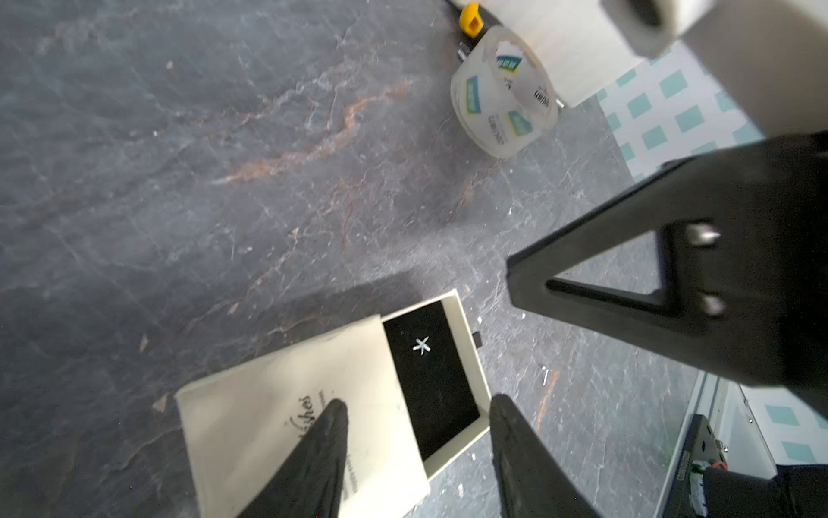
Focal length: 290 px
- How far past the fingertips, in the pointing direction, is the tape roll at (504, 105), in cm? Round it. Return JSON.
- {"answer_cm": 22}
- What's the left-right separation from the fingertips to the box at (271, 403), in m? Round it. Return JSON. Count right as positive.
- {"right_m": -0.06}
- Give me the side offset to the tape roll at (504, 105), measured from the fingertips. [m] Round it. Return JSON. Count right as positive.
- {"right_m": 0.08}
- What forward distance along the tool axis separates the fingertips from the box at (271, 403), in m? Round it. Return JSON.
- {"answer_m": 0.01}
